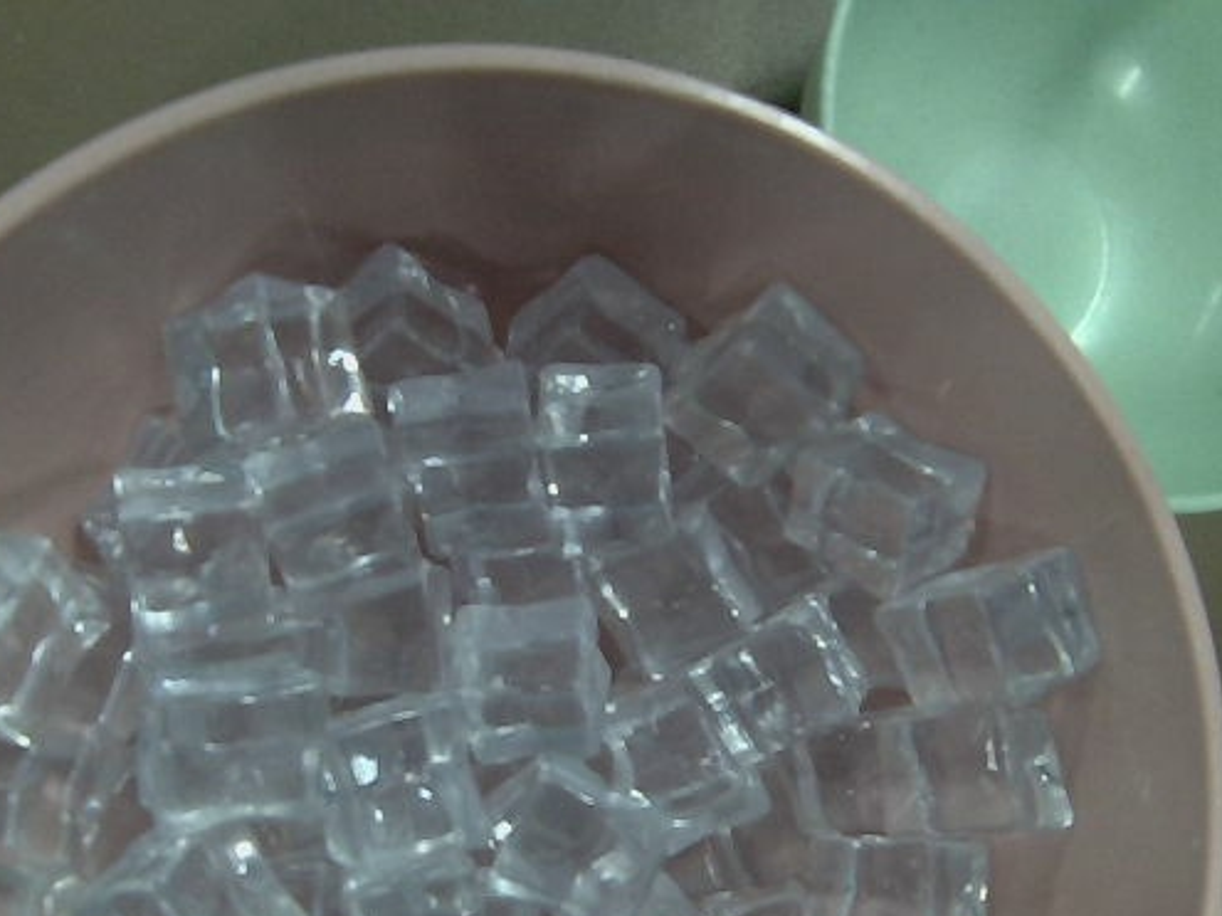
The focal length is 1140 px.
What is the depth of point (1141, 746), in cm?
17.3
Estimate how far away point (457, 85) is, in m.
0.15
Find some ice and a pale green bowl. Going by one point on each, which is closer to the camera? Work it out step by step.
Ice: pixel (996, 630), depth ≈ 17.7 cm
Pale green bowl: pixel (1144, 154), depth ≈ 26.3 cm
Comparison: 17.7 < 26.3
Closer to the camera: ice
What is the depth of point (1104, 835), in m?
0.18
